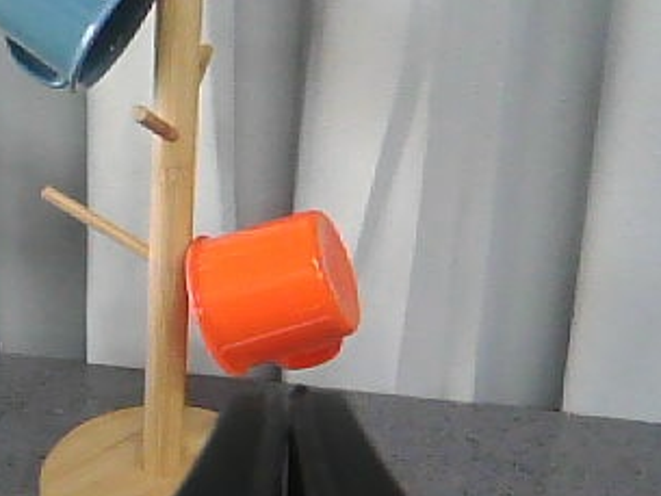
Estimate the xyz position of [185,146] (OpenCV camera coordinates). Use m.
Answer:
(-0.071, -0.050, 0.517)

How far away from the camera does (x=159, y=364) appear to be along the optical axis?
564 mm

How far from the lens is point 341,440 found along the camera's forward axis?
101 mm

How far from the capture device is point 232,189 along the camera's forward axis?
0.669m

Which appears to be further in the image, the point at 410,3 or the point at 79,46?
the point at 410,3

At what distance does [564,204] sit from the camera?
672mm

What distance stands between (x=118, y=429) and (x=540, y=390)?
0.926 feet

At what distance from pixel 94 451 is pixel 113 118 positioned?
204 millimetres

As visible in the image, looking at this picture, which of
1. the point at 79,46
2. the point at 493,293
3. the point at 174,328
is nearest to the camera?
the point at 79,46

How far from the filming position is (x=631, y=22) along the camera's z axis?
60.5 cm

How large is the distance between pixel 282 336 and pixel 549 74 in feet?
0.794

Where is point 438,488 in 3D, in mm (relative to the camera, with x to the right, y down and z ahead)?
(61, 137, 617)

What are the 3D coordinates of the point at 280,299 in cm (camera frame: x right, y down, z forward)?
(-2.4, 2.5, 51.7)

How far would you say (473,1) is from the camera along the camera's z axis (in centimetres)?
60.3

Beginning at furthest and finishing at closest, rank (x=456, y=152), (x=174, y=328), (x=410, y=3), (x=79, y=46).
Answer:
(x=456, y=152)
(x=410, y=3)
(x=174, y=328)
(x=79, y=46)

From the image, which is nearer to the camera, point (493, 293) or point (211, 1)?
point (211, 1)

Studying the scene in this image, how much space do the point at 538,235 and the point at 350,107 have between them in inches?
5.90

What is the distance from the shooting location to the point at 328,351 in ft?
1.821

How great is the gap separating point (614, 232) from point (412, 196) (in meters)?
0.123

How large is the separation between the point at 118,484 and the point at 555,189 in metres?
0.317

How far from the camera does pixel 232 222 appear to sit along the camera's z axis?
0.678 metres

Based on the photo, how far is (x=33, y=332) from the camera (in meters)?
0.734

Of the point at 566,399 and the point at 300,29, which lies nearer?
the point at 300,29
